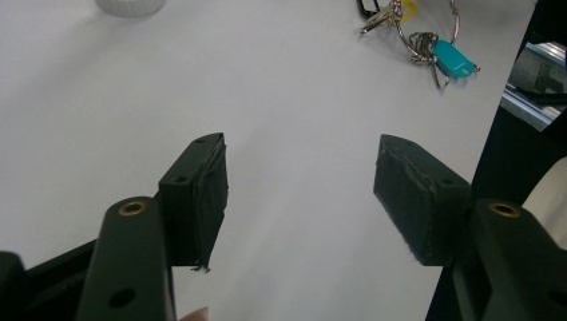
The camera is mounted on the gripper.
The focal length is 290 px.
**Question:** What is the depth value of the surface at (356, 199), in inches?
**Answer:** 8.2

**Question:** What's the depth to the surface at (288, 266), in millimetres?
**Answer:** 183

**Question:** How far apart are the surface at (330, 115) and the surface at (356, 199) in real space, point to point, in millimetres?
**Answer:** 71

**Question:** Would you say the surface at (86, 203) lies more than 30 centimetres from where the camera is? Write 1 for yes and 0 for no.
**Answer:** 0

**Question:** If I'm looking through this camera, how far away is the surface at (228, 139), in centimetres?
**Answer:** 21.1

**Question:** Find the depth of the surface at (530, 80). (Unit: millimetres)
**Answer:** 1194

